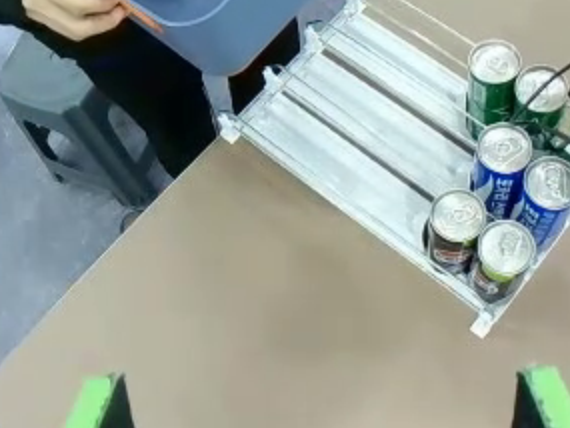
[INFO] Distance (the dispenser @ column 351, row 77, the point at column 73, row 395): 48.8 cm
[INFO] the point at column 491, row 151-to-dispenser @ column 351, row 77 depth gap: 20.5 cm
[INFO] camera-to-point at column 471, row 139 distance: 78.6 cm
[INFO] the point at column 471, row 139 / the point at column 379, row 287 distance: 19.8 cm
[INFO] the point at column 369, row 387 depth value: 71.7 cm
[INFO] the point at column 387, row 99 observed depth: 82.5 cm
